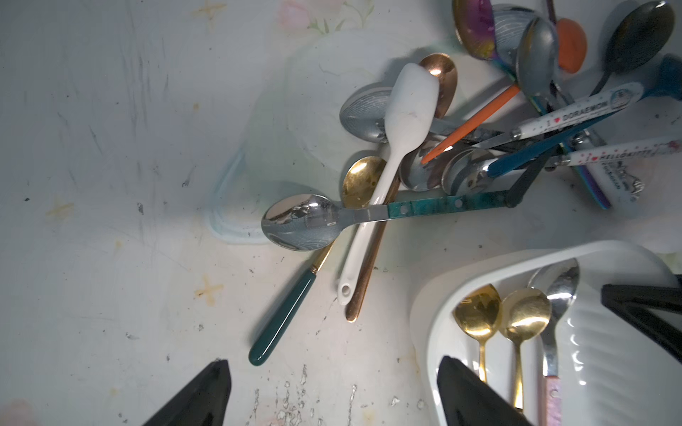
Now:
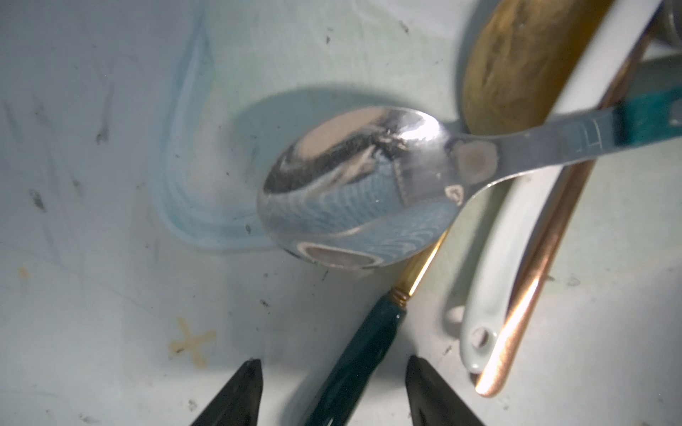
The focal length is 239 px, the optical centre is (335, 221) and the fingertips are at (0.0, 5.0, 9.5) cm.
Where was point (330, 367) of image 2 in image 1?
[278, 304]
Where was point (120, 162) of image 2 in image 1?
[191, 196]
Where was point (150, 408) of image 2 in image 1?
[173, 329]
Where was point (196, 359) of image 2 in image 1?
[209, 300]
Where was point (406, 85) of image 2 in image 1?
[322, 185]
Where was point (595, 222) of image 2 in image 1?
[390, 245]
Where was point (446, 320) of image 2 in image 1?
[335, 284]
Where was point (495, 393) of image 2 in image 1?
[354, 320]
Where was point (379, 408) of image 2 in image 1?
[302, 329]
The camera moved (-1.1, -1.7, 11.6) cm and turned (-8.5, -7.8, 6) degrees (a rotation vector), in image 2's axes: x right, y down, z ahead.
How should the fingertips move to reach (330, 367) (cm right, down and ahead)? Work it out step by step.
Match in image 1: (278, 304)
Lens distortion: small
With the camera's turn undone = (278, 304) rotated by (8.5, 7.8, -6) degrees = (320, 268)
Shift in y = 268 − 367 = -99 px
Pixels from centre = 268 − 221 = 47 px
Depth = (focal length × move down − pixels from centre × move ahead) ÷ shift = (239 × (-1.7) − 47 × 11.6) ÷ (-99) = (-406.3 − 545.2) ÷ (-99) = -951.5 ÷ (-99) = 9.6 cm
Right of the camera ≈ -0.2 cm
Down from the camera ≈ 5.5 cm
Offset = (right, down, depth) − fingertips = (-0.2, 5.5, 9.6) − (0.0, 5.0, 9.5) = (-0.2, 0.5, 0.1) cm
Between the fingers? yes
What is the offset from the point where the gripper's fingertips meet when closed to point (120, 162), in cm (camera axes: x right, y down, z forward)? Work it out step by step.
Match in image 1: (191, 196)
Lens distortion: small
With the camera's turn undone = (191, 196) rotated by (8.5, 7.8, -6) degrees = (226, 175)
Shift in x = 226 − 120 = 106 px
Pixels from centre = 226 − 335 = -109 px
Depth = (focal length × move right − pixels from centre × move ahead) ÷ shift = (239 × (-1.1) − (-109) × 11.6) ÷ 106 = (-262.9 − (-1264.4)) ÷ 106 = 1001.5 ÷ 106 = 9.4 cm
Right of the camera = (x − centre x) × depth ÷ focal length = (120 − 335) × 9.4 ÷ 239 = -8.5 cm
Down from the camera = (y − centre y) × depth ÷ focal length = (162 − 221) × 9.4 ÷ 239 = -2.3 cm
Offset = (right, down, depth) − fingertips = (-8.5, -2.3, 9.4) − (0.0, 5.0, 9.5) = (-8.5, -7.3, -0.1) cm
Between the fingers? no
